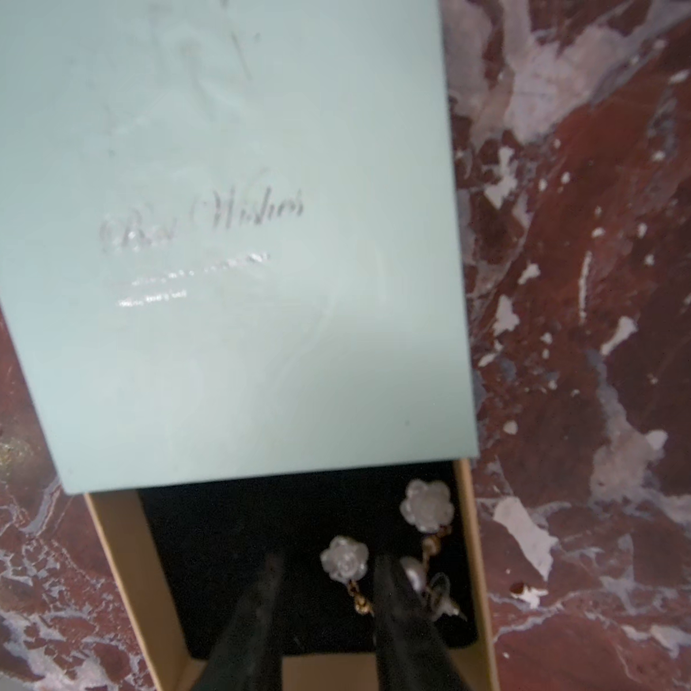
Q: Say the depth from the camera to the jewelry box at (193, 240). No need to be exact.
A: 7 cm
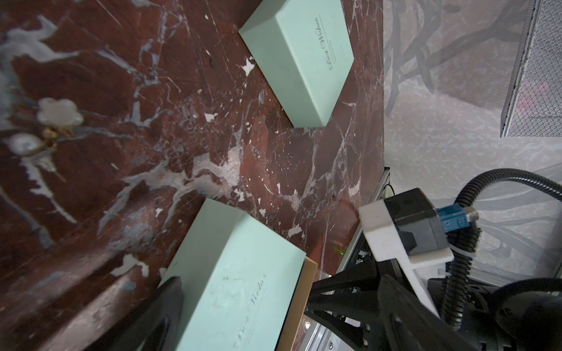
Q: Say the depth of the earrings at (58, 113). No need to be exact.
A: 8 cm
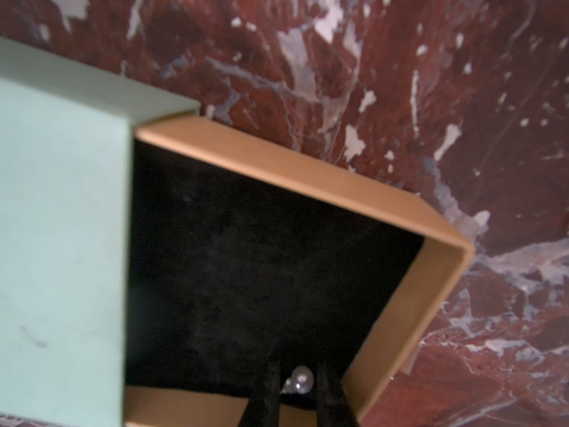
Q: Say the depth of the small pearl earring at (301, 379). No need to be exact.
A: 9 cm
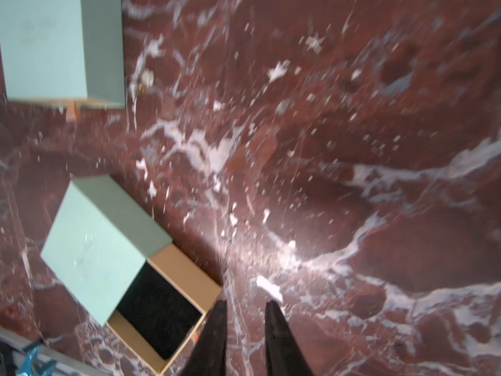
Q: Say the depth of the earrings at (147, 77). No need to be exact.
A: 18 cm
